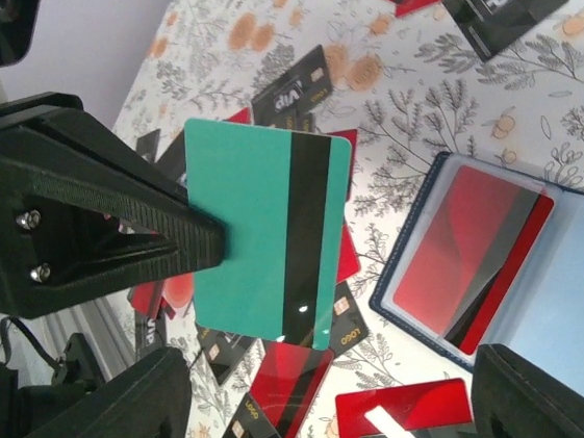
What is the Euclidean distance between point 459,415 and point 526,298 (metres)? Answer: 0.070 metres
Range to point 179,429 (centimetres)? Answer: 9.5 centimetres
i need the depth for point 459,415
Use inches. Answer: 8.7 inches
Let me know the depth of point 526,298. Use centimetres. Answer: 20.3 centimetres
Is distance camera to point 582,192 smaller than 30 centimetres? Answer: yes
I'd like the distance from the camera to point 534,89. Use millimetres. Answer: 231 millimetres
